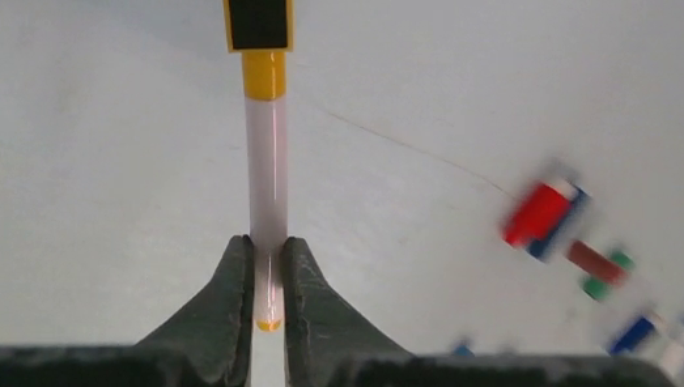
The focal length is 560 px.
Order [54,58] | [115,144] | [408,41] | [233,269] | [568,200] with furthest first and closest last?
[568,200] > [408,41] > [115,144] > [54,58] > [233,269]

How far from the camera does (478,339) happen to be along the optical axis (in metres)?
0.33

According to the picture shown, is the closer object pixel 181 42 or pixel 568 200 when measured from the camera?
pixel 181 42

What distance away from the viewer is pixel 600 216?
0.33 meters

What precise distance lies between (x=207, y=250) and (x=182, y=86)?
2.62 inches

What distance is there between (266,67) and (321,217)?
0.13 metres

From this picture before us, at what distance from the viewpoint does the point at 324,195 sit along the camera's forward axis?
0.760 ft

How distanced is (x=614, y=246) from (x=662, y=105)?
0.282ft

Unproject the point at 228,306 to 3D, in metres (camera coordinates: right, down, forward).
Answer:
(-0.019, 0.019, 0.093)

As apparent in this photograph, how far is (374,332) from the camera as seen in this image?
0.09 metres

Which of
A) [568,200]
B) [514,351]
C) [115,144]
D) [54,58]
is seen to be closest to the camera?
[54,58]

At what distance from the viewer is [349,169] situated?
23.2cm

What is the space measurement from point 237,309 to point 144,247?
123 mm

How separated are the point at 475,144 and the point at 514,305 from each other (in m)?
0.12

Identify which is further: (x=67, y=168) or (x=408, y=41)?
(x=408, y=41)

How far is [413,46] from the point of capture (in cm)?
22.0

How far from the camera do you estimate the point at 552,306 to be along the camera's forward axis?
34.5cm

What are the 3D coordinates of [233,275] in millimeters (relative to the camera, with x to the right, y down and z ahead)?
(-22, 16, 109)

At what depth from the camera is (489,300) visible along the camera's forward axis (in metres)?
0.31

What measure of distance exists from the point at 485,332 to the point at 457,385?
306 millimetres

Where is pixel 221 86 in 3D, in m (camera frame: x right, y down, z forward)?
(-0.042, -0.037, 0.190)

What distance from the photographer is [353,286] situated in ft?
0.86

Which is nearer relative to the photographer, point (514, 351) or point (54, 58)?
point (54, 58)
